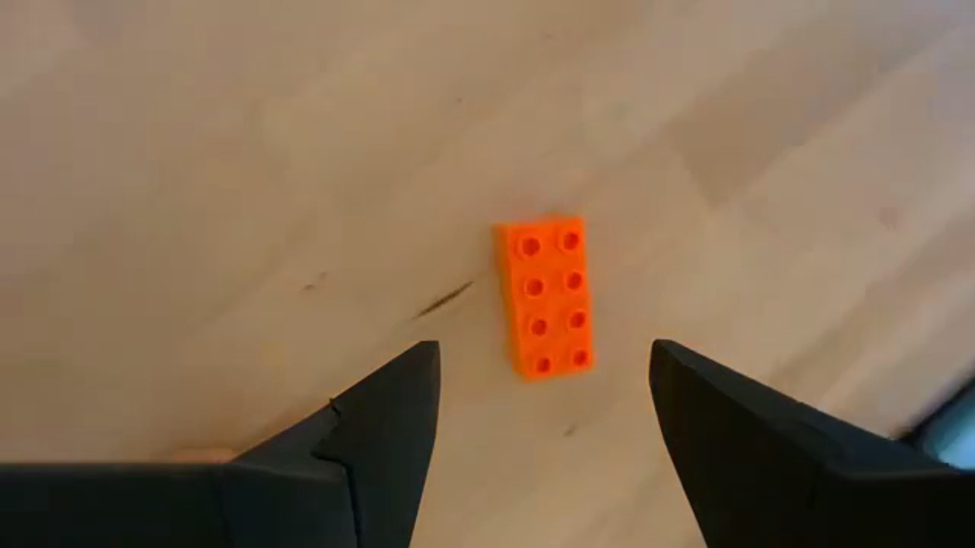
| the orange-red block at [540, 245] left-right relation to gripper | right |
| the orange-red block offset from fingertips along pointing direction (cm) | 11.0 |
